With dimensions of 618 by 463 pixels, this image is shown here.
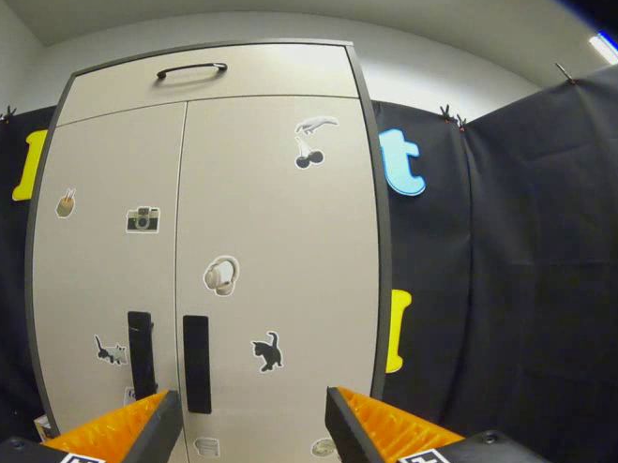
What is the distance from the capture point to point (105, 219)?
337mm

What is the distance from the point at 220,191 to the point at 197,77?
234 mm

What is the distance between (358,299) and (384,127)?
859 mm

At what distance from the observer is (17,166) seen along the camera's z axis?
69.0 centimetres

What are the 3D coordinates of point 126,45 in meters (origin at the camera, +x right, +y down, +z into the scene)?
(-0.806, -1.081, 0.994)

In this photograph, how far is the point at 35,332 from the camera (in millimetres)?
286

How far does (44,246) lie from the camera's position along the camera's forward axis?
31.7cm

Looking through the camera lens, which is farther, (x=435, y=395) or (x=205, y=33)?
(x=205, y=33)

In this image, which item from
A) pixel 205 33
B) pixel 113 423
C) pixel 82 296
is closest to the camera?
pixel 113 423

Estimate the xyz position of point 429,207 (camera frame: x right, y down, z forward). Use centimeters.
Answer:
(41.1, -9.7, 96.6)

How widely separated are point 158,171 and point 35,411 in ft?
3.81

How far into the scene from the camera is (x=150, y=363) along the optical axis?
0.930ft

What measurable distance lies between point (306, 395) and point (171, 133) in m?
0.44

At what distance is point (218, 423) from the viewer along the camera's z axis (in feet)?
1.00

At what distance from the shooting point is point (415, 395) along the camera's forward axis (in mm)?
832

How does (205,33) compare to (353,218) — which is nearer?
(353,218)

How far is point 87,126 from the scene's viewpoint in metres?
0.36

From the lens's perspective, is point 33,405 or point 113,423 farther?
point 33,405

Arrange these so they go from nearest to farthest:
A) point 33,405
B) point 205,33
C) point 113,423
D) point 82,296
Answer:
point 113,423
point 82,296
point 33,405
point 205,33

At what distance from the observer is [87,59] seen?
0.95 m

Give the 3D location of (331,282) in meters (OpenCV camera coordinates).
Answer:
(0.028, 0.068, 0.352)

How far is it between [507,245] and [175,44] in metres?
1.59

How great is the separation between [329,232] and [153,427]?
0.997 ft
